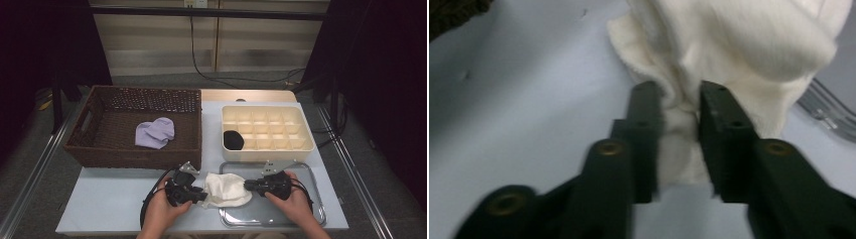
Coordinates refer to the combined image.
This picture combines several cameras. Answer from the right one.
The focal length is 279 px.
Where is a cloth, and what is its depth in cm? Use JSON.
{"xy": [727, 23], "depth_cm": 8.9}
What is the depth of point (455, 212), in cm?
8.5
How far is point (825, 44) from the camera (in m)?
0.086
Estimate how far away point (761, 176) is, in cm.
6.0
